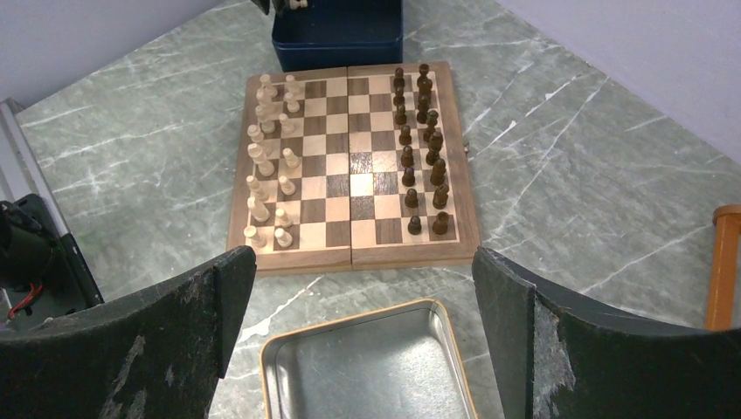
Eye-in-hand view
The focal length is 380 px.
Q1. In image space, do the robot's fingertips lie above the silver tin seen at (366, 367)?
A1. Yes.

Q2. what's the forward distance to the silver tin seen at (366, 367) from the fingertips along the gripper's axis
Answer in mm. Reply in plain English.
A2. The axial distance from the jaws to the silver tin seen at (366, 367) is 44 mm.

